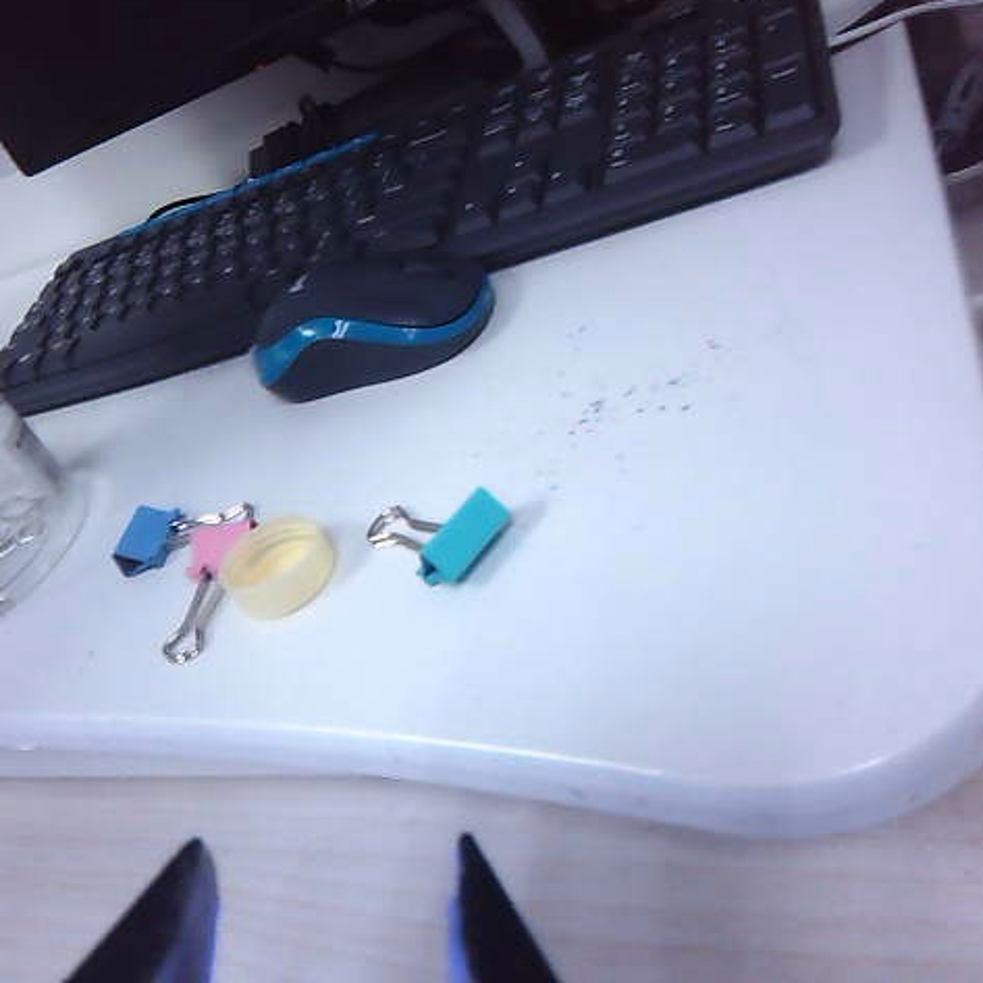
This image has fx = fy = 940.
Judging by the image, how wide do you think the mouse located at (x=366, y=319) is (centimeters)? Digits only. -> 4.8
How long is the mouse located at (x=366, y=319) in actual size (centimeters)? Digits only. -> 9.2
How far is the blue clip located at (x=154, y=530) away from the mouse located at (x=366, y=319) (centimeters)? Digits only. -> 10.6
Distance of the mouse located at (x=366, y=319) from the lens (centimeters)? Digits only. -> 33.9
